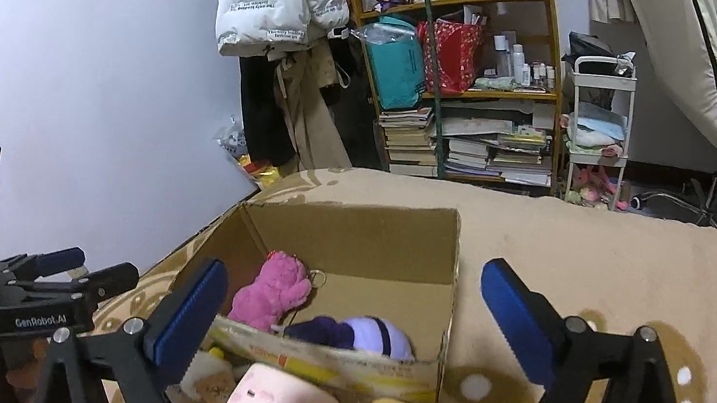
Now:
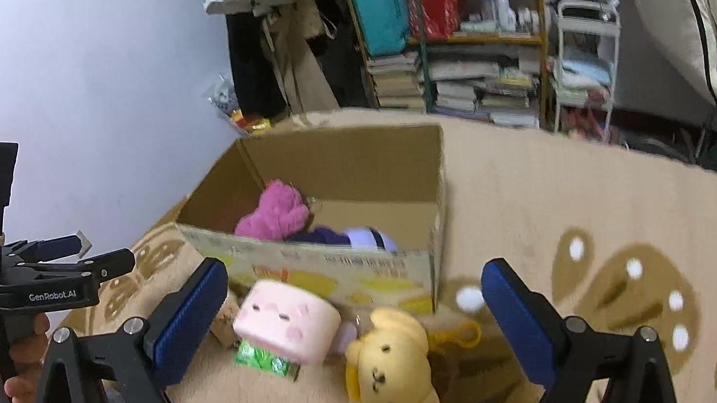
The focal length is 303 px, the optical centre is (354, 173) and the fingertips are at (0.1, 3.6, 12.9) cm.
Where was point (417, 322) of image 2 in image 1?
out of view
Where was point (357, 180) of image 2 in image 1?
[365, 258]
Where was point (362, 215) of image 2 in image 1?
[368, 294]
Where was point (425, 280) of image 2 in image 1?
[431, 382]
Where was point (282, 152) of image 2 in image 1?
[287, 222]
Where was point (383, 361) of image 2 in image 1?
out of view
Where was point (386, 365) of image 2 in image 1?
out of view
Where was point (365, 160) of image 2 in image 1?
[374, 240]
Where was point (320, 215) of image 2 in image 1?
[324, 290]
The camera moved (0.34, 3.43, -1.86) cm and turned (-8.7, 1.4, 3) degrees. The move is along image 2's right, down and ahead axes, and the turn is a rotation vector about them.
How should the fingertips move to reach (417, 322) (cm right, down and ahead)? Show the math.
In image 1: out of view, so can't triangulate
Depth by eye: about 22.7 cm
Right of the camera: about 5.2 cm
Down from the camera: about 12.5 cm
From the fingertips = (right, down, depth) - fingertips = (5.2, 12.5, 22.7) - (0.1, 3.6, 12.9) = (5.1, 8.9, 9.8) cm
Between the fingers? no
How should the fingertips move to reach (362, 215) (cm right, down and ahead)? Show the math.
In image 1: (368, 294)
Lens distortion: too large to triangulate
Depth by eye: about 35.9 cm
Right of the camera = (x - centre x) * depth / focal length = (362 - 354) * 35.9 / 303 = 0.9 cm
Down from the camera = (y - centre y) * depth / focal length = (215 - 173) * 35.9 / 303 = 5.0 cm
From the fingertips = (right, down, depth) - fingertips = (0.9, 5.0, 35.9) - (0.1, 3.6, 12.9) = (0.8, 1.4, 23.0) cm
Between the fingers? no
